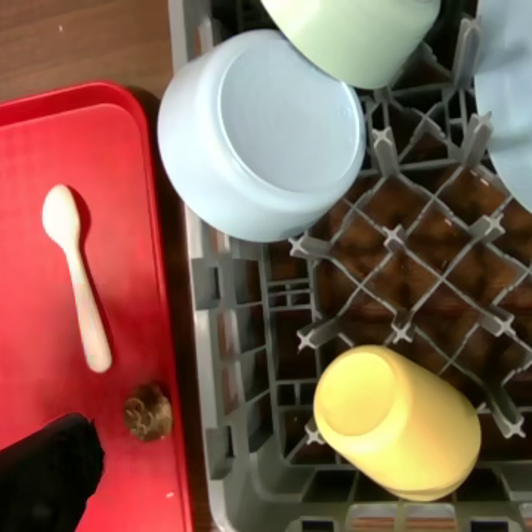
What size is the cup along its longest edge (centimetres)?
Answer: That's around 9.7 cm.
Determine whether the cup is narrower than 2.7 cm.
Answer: No.
